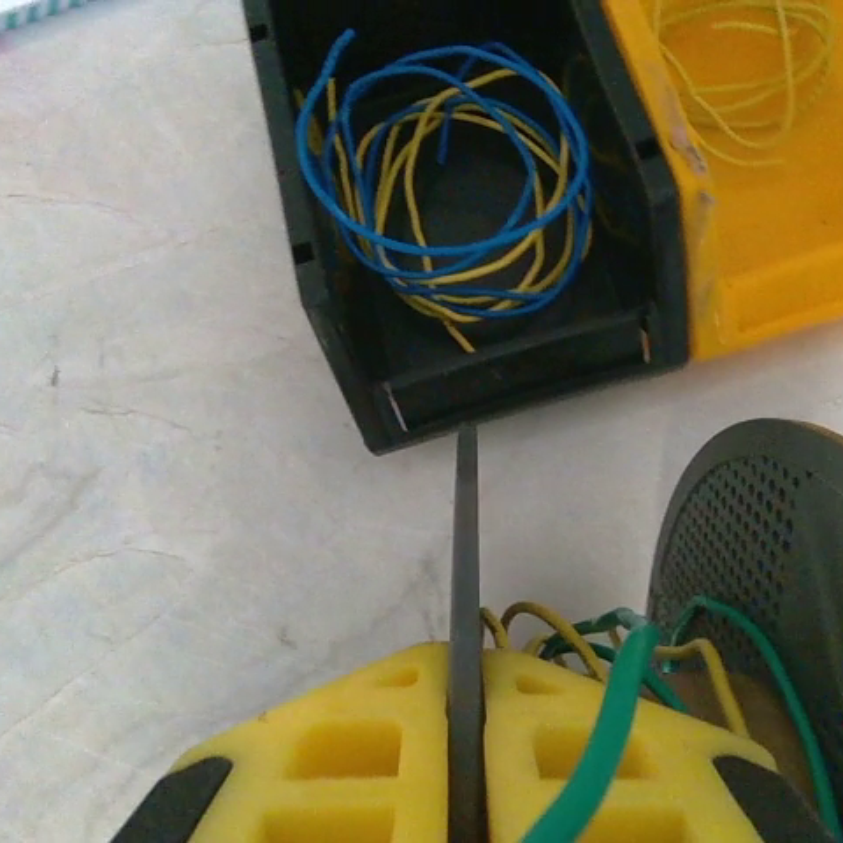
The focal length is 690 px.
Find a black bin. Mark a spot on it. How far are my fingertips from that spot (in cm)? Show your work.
Where the fingertips would meet: at (471, 684), depth ≈ 9.3 cm
Black bin: at (613, 325), depth ≈ 23.6 cm
Forward = object depth - fingertip depth = 23.6 - 9.3 = 14.3 cm
Right of the fingertips ≈ 5.0 cm
Down from the fingertips ≈ -6.9 cm
Distance = sqrt(forward^2 + right^2 + down^2) = sqrt(14.3^2 + 5.0^2 + (-6.9)^2) = 16.6 cm
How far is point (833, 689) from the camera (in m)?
0.12
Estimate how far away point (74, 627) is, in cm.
27.7
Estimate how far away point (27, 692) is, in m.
0.27
